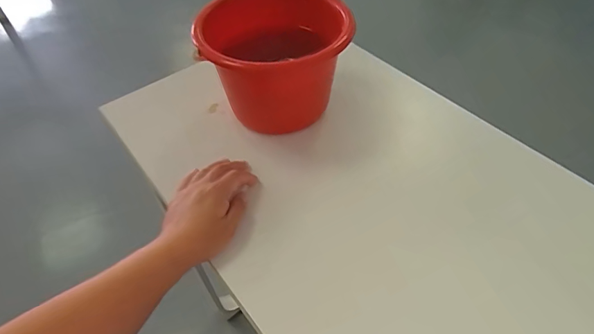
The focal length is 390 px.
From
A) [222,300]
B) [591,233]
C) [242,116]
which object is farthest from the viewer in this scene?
[222,300]

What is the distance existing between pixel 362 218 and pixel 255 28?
41.9cm

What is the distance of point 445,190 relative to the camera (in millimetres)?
739

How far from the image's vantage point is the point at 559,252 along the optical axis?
73.6 cm

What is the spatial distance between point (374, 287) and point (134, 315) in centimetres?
54.2

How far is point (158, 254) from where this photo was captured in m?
0.374

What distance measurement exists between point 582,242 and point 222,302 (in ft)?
2.786

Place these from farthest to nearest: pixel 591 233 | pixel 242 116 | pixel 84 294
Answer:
pixel 591 233
pixel 242 116
pixel 84 294

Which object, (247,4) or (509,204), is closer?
(247,4)

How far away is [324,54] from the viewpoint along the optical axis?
0.436m

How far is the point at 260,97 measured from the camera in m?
0.452

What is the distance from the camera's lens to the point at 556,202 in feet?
2.410

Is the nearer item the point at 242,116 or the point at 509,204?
the point at 242,116

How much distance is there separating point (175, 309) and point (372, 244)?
596 mm

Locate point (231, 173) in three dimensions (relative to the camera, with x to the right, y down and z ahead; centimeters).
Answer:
(-7.3, 0.7, 43.6)

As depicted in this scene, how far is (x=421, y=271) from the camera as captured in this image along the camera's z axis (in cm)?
77.7

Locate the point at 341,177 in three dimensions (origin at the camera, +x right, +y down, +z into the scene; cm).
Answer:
(8.4, 1.8, 73.8)

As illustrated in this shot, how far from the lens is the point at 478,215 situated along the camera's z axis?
2.484ft

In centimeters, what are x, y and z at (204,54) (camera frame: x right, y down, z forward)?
(-10.2, -12.4, 42.7)

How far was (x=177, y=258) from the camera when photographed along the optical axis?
0.380 metres

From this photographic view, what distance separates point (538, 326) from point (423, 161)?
1.213ft

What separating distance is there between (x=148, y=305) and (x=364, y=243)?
0.495m
